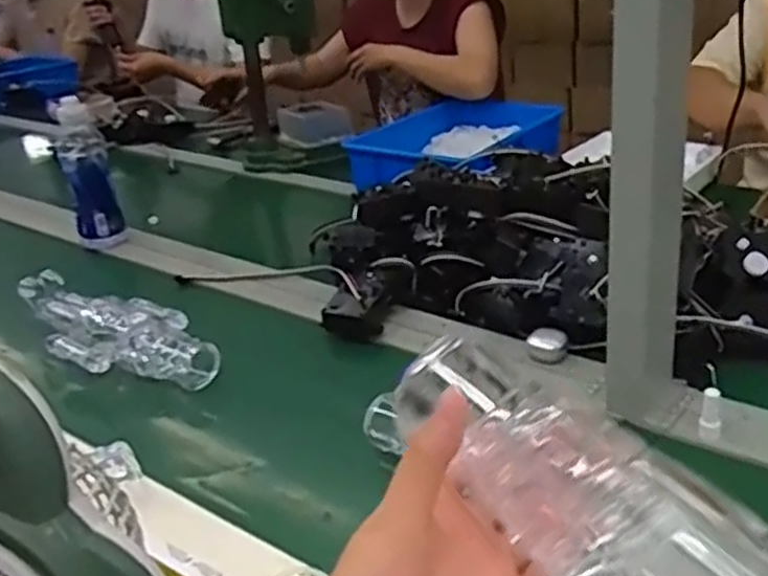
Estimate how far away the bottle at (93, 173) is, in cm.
121.4
